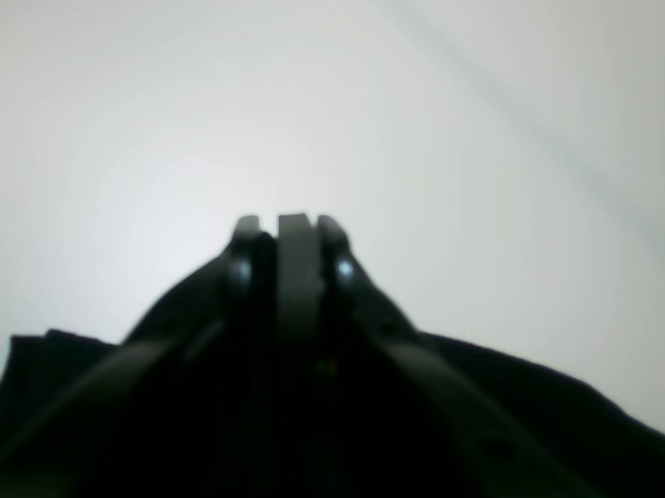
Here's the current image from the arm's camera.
- The spot at (x=502, y=50) — depth? In cm, please. Round it. Reply in plain English.
- That's 29 centimetres.
- Which of the spot at (x=177, y=206) or the spot at (x=335, y=66) is the shorter distance from the camera? Reply in plain English.
- Pretty sure it's the spot at (x=177, y=206).
- Please verify whether the lens is less than 40 centimetres from the spot at (x=625, y=331). Write 1 for yes and 0 for no.
- 1
